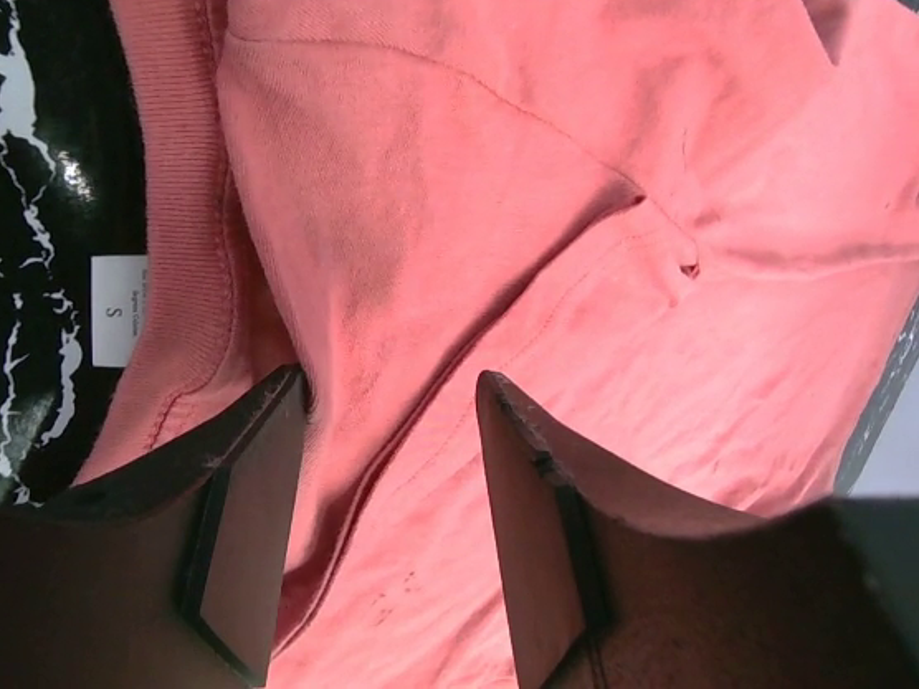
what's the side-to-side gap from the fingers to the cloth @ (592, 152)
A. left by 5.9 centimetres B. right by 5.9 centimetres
B. right by 5.9 centimetres
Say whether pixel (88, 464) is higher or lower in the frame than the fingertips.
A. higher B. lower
B. lower
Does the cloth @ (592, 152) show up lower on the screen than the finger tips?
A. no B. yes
A. no
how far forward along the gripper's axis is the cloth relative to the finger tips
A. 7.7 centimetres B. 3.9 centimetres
A. 7.7 centimetres
